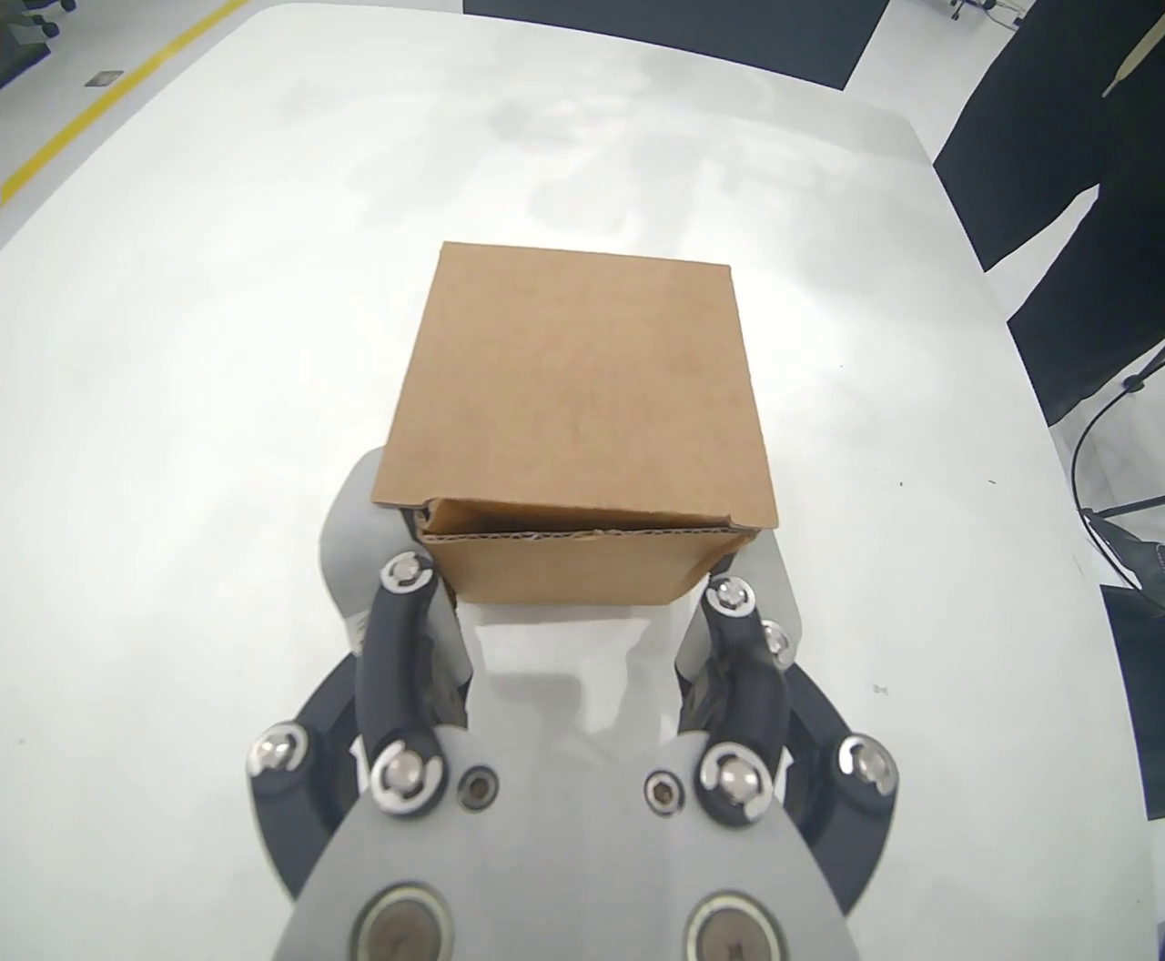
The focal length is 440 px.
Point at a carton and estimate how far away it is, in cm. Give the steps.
Position in the image: (574, 400)
Endpoints: (394, 418), (762, 441)
Apparent span = sqrt((762 - 394)^2 + (441 - 418)^2) = 369 px
Real span ≈ 8.3 cm
Depth = focal length * real span / apparent span = 440 * 8.3 / 369 = 9.9 cm
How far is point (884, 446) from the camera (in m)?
0.205
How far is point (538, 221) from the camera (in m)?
0.247
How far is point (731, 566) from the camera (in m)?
0.097
